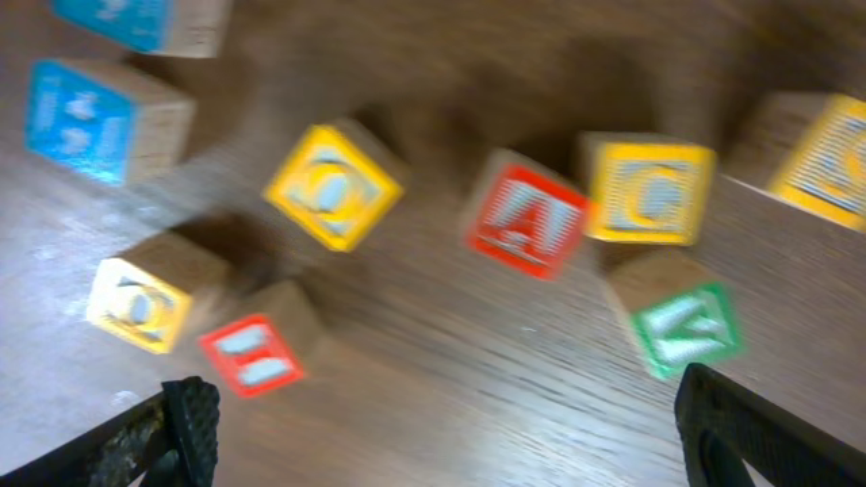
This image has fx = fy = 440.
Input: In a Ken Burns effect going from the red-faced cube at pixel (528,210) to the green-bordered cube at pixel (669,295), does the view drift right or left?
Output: right
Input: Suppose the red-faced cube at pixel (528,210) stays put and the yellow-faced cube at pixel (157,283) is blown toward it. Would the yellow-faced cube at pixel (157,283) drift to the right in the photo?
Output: yes
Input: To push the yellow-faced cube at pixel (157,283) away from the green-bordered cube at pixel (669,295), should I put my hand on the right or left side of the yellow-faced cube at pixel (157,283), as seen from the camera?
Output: right
